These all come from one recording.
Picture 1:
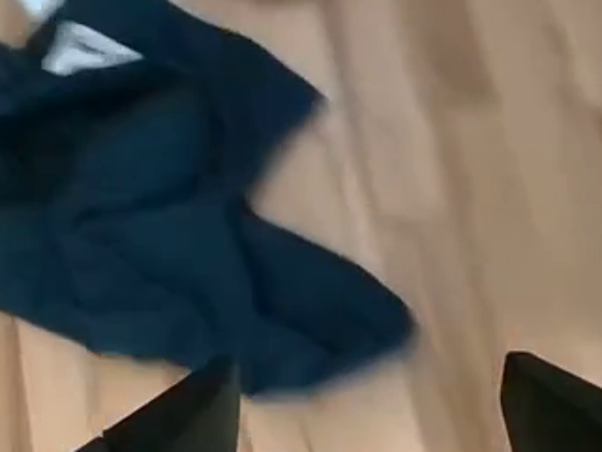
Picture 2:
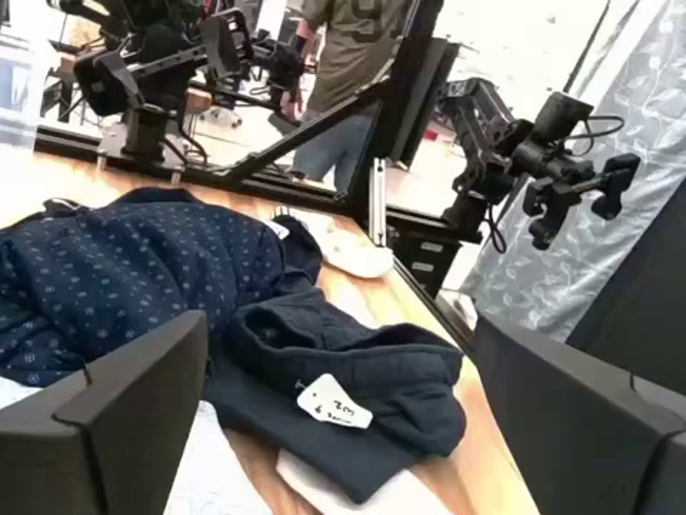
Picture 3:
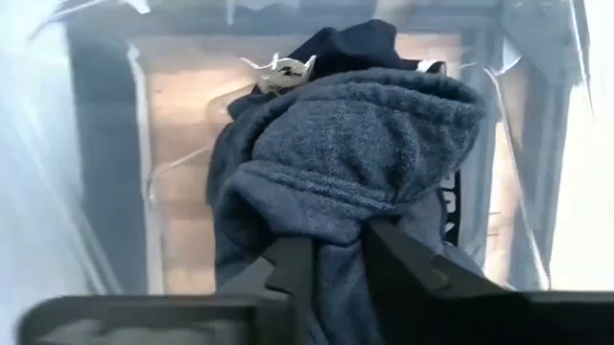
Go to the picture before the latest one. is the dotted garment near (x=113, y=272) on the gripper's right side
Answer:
no
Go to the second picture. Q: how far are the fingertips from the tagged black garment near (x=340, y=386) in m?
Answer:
0.248
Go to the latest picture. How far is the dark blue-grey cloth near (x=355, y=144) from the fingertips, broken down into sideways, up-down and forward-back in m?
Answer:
right 0.003 / up 0.031 / back 0.005
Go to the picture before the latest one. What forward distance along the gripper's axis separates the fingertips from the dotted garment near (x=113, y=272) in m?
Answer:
0.199
